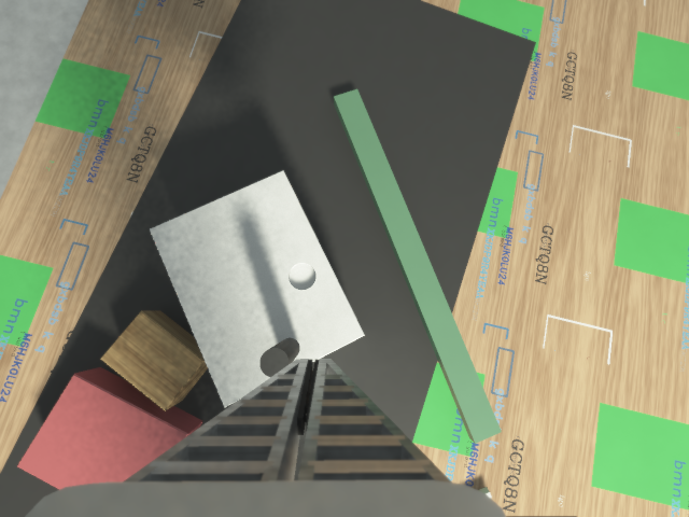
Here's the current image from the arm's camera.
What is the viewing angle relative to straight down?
10°.
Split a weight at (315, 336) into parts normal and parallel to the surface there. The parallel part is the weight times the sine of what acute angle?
0°.
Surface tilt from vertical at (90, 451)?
90°.
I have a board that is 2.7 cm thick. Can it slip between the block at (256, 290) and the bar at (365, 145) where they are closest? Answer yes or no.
Yes.
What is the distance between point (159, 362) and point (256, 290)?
8.9 cm.
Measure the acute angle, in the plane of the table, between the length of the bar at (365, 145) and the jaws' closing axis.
69°.
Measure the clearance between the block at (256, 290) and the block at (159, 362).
1.2 cm.
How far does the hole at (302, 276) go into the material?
0.4 cm.
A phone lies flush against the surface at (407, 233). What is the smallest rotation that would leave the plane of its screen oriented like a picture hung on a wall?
90°.
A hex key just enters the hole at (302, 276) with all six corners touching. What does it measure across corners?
1.7 cm.
